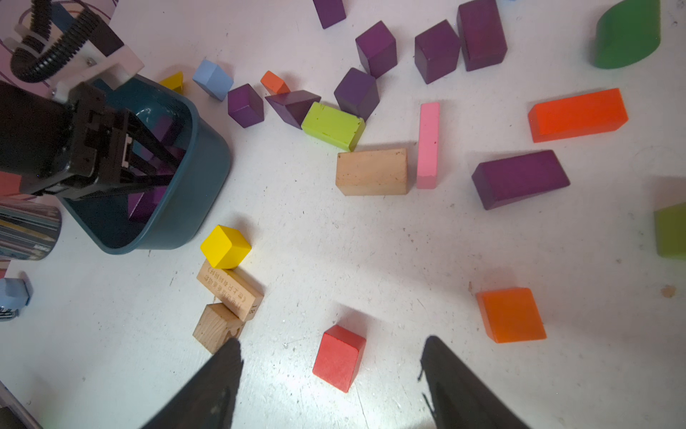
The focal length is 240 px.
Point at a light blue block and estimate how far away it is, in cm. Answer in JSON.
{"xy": [213, 79], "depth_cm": 30.8}
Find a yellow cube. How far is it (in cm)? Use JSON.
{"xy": [225, 247], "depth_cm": 23.8}
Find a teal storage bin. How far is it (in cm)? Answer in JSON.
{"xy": [177, 218], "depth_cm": 25.2}
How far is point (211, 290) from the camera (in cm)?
25.2
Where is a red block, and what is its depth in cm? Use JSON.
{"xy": [341, 347], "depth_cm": 18.3}
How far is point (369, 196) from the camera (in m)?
0.233
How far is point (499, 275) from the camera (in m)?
0.185
